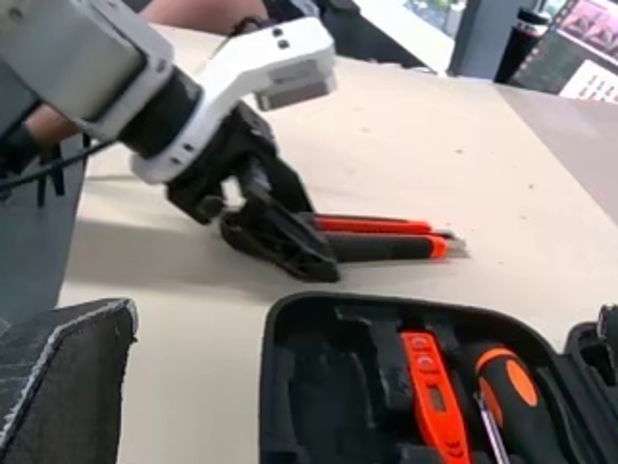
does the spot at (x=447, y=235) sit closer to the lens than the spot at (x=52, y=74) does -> No.
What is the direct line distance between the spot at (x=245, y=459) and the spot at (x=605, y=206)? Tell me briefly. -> distance from the spot at (x=245, y=459) to the spot at (x=605, y=206) is roughly 44.6 cm
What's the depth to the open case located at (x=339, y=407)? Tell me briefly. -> The camera is separated from the open case located at (x=339, y=407) by 32.0 cm.
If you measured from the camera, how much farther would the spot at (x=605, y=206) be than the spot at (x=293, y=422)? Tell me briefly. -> The spot at (x=605, y=206) is farther from the camera than the spot at (x=293, y=422) by 32.7 cm.
